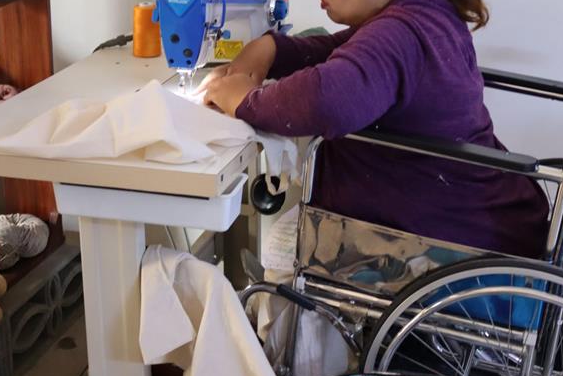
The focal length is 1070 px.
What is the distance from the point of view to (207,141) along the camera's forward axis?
1.71 m

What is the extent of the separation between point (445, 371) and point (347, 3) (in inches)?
29.8

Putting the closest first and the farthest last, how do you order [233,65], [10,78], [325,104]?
[325,104]
[233,65]
[10,78]

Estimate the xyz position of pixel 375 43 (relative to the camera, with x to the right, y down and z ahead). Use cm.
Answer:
(16, -24, 177)

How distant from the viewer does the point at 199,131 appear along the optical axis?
173 centimetres

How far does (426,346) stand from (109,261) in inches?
24.0

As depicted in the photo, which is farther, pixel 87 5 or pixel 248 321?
pixel 87 5

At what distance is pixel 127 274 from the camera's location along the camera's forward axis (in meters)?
1.82

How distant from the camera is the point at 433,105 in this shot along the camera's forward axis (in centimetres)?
186

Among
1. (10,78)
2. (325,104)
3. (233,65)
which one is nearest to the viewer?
(325,104)

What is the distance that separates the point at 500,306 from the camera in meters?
1.87

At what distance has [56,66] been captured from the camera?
2749 mm

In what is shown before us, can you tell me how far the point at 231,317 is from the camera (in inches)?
70.5

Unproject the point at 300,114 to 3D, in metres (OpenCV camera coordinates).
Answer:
(0.03, -0.12, 1.73)

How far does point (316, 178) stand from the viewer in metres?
2.03

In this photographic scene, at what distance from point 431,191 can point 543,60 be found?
73cm

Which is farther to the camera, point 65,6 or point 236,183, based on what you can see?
point 65,6

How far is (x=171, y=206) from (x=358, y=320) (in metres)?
0.45

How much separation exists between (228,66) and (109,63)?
1.11 feet

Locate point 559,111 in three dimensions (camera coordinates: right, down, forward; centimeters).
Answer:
(65, -18, 249)

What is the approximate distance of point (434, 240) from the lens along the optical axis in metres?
1.83

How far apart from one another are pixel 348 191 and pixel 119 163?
1.52 ft
